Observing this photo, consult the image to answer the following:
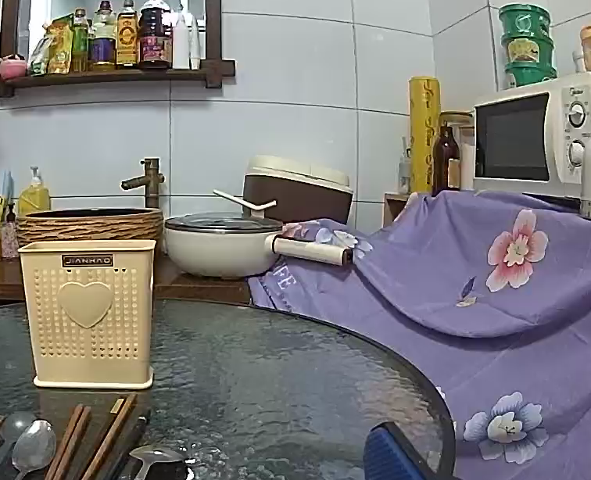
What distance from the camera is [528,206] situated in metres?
0.91

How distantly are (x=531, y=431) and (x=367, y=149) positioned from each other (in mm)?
1107

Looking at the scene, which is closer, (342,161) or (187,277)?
(187,277)

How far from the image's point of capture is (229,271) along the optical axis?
1.05 meters

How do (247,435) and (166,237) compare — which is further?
(166,237)

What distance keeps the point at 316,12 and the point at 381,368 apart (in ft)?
4.13

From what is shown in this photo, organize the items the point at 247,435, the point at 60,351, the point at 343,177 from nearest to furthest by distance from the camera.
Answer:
the point at 247,435
the point at 60,351
the point at 343,177

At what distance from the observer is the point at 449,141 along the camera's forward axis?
1.26 meters

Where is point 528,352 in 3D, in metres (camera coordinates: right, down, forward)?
(0.388, 0.165, 0.703)

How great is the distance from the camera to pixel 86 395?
45.1cm

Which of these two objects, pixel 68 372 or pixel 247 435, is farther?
pixel 68 372

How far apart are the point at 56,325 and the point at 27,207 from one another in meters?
1.00

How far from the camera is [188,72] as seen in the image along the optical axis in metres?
1.33

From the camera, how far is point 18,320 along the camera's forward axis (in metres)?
0.68

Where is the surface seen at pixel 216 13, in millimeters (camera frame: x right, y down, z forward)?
(-209, -710, 1375)

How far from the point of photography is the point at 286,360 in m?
0.61

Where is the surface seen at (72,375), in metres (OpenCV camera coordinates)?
(-0.236, 0.146, 0.461)

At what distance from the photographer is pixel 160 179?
1.36m

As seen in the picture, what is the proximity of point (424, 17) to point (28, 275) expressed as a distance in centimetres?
157.8

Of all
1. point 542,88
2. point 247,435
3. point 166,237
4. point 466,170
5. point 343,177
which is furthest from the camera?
point 343,177

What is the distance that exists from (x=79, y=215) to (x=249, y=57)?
72.0 centimetres

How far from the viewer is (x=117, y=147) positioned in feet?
4.55

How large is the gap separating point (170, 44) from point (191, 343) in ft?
3.22
